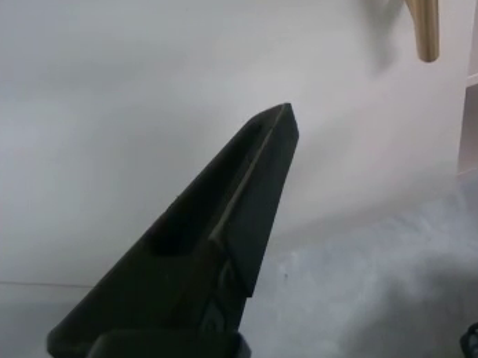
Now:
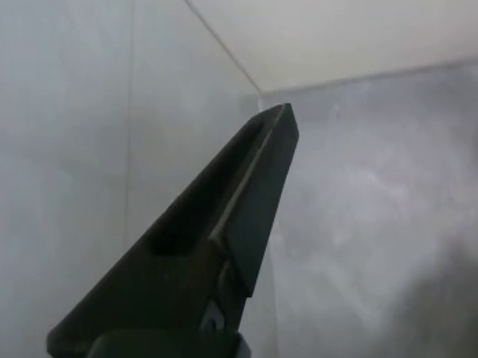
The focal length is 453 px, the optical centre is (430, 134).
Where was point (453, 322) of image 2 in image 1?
out of view
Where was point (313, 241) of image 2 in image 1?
out of view
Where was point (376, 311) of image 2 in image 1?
out of view
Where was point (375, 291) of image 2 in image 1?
out of view
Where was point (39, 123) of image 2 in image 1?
out of view
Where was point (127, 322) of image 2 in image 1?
on the gripper
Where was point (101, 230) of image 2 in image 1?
out of view
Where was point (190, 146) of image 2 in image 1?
out of view
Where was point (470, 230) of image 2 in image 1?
out of view
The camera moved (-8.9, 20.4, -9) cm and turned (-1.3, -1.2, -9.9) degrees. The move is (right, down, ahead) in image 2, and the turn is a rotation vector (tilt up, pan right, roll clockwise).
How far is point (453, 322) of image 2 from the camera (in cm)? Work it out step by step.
In image 1: out of view, so can't triangulate
Depth ≈ 68.7 cm
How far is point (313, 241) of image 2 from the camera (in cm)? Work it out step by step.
In image 1: out of view, so can't triangulate
Depth ≈ 71.4 cm
